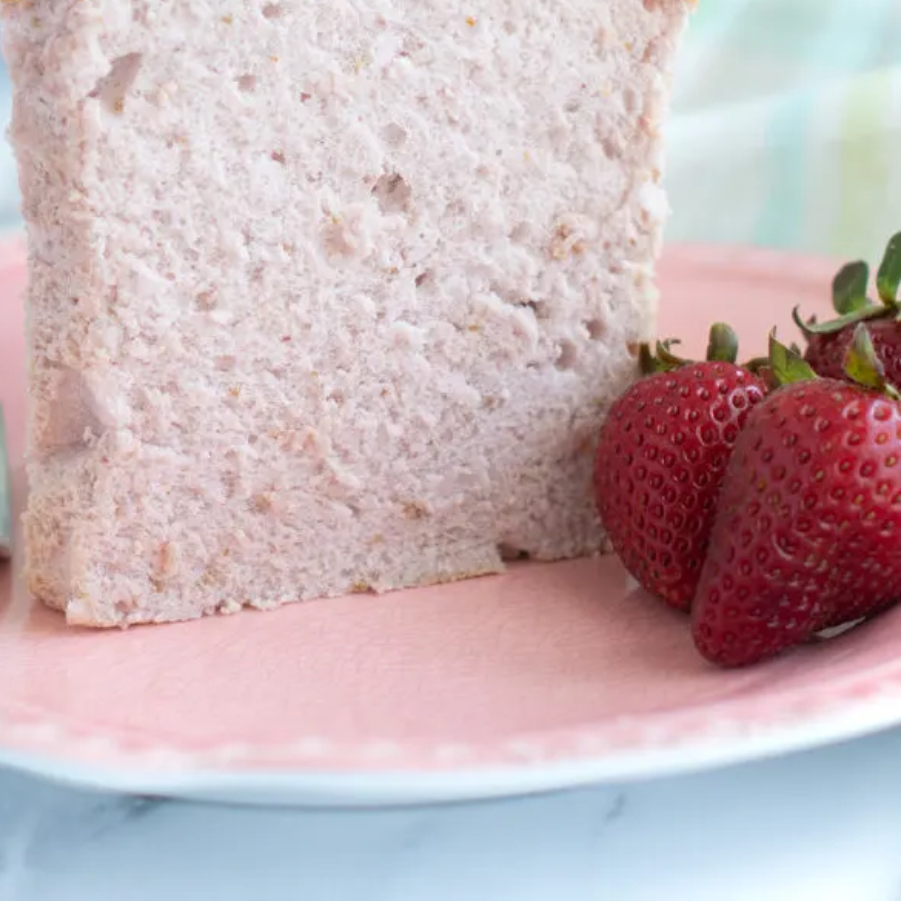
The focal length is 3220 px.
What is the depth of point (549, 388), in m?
0.479
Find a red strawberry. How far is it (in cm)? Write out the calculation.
Pixel: (673, 461)
Edges: (641, 584), (713, 325)
Size in pixels = sqrt((713 - 641)^2 + (584 - 325)^2) = 269 px
True size: about 3.7 cm
Depth = focal length * true size / size in pixels = 3220 * 3.7 / 269 = 44.3 cm
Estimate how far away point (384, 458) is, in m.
0.472
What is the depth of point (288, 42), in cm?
44.8
